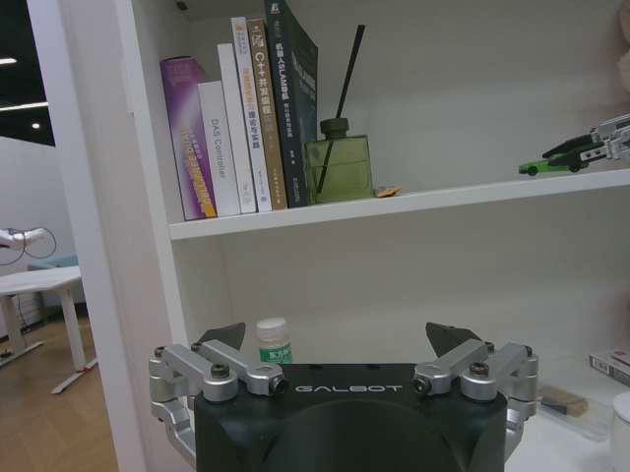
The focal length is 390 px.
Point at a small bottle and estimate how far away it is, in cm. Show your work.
Pixel: (272, 331)
Edge pixels: (259, 343), (288, 339)
Size in the image = sqrt((288 - 259)**2 + (343 - 339)**2) = 29 px
Real size ~ 3.7 cm
Distance from the camera = focal length * real size / size in the image = 390 * 3.7 / 29 = 49.8 cm
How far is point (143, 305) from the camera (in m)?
0.711
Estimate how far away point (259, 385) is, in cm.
13.0
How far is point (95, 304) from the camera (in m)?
0.700
